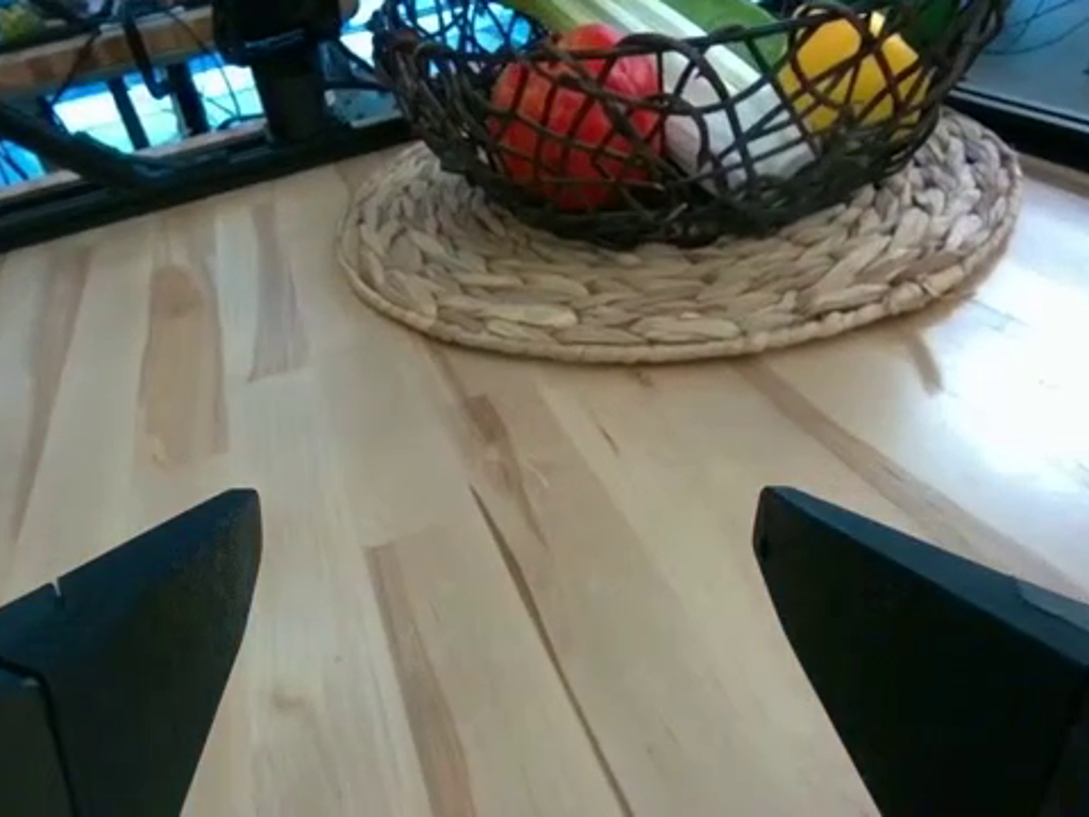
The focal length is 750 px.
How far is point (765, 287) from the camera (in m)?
0.329
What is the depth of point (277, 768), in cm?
19.7
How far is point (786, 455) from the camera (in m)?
0.259
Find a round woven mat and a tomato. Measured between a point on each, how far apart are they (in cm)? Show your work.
Round woven mat: at (688, 271), depth ≈ 34.7 cm
Tomato: at (579, 96), depth ≈ 30.8 cm
Difference across the image ≈ 8.6 cm
Depth difference = 34.7 − 30.8 = 3.9 cm
Straight-line distance = √(difference across the image² + depth difference²) = √(8.6² + 3.9²) = 9.4 cm
